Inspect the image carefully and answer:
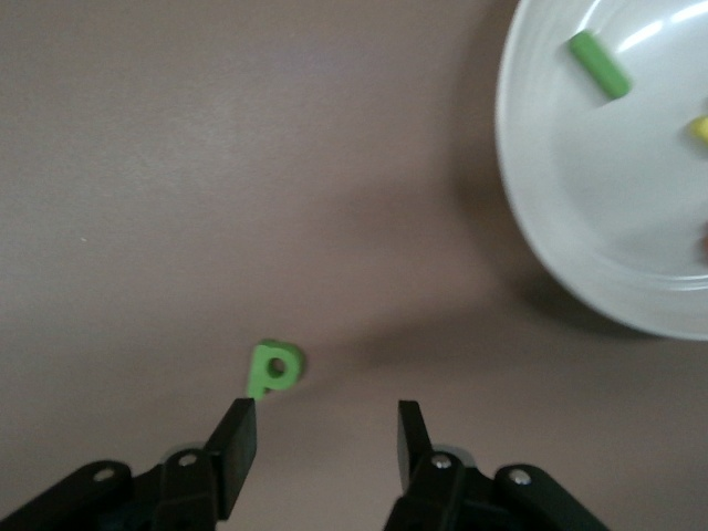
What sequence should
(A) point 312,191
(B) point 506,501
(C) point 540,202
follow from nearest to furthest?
(B) point 506,501 < (C) point 540,202 < (A) point 312,191

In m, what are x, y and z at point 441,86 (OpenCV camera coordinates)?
(0.038, -0.080, 0.190)

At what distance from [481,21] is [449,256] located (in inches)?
4.09

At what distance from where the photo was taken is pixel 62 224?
0.701 ft

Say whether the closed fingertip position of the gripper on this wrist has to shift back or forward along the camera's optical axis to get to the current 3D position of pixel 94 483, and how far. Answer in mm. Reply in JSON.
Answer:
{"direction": "back", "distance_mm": 63}

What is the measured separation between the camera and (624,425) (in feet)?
0.737

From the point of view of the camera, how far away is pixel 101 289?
0.221 meters

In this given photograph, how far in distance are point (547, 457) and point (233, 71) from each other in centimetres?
25.3

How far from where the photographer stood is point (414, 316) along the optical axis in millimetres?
216

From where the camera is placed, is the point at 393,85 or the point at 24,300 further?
the point at 24,300

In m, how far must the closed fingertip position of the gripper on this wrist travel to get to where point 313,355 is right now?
0.062

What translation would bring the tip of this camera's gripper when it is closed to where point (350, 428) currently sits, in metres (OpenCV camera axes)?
(0.007, 0.028, 0.069)

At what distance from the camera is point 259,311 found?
0.719ft

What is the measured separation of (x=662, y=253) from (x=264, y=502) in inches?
9.74

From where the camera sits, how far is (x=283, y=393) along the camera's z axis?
0.754 feet

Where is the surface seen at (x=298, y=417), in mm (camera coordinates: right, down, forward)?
(-32, 82, 233)

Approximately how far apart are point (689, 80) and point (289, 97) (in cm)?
17.3

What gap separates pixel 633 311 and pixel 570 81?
0.339ft

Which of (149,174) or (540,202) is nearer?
(540,202)

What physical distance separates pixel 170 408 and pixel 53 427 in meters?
0.072

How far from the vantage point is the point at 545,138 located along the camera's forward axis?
0.186 meters

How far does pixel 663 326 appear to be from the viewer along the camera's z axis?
0.183m

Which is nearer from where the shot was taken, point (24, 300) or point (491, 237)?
point (491, 237)

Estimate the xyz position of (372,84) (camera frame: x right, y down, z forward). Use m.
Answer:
(0.007, -0.082, 0.191)

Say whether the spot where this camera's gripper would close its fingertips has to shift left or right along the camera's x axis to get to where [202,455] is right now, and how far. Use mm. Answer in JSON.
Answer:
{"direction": "left", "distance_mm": 31}

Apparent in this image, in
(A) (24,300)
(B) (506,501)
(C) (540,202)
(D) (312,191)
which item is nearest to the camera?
(B) (506,501)

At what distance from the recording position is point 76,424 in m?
0.241
